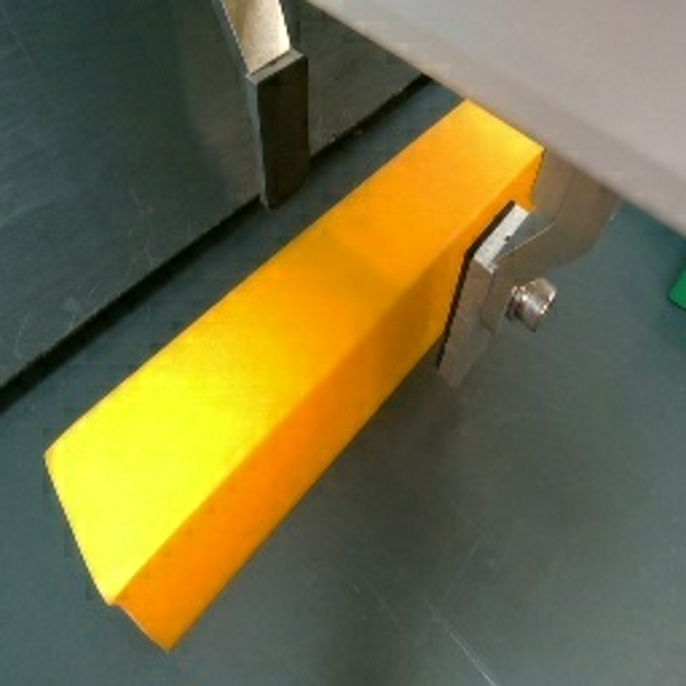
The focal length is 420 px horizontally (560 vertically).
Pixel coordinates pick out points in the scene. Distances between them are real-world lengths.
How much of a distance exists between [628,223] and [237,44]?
175mm

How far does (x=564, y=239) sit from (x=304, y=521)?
0.298ft

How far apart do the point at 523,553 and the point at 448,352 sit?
49mm

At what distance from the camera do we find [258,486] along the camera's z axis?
0.358ft

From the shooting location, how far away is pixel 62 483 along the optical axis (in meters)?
0.098

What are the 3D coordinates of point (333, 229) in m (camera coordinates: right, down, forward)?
(0.000, -0.029, 0.137)

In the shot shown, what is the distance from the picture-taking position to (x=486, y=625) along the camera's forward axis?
0.112 m

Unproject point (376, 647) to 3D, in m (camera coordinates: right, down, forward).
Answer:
(0.011, 0.060, 0.111)

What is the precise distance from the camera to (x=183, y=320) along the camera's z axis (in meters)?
0.170

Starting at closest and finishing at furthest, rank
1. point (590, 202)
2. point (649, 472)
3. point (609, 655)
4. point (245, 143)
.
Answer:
point (590, 202), point (609, 655), point (649, 472), point (245, 143)

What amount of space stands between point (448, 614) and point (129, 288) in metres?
0.145

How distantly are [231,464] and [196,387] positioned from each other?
20mm

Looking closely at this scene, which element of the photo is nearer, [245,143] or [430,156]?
[430,156]

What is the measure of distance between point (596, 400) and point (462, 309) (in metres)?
0.062

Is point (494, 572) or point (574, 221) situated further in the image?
point (494, 572)

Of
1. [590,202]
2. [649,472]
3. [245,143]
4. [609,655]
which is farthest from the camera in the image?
[245,143]

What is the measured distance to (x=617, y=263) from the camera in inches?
6.89

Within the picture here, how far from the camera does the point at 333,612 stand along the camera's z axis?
4.54 inches

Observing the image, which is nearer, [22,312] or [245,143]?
[22,312]

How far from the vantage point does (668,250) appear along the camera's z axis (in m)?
0.178

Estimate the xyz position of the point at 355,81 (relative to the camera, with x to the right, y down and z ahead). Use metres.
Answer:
(0.011, -0.104, 0.220)

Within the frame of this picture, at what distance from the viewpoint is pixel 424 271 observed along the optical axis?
4.98 inches

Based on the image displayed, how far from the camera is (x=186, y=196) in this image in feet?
0.584
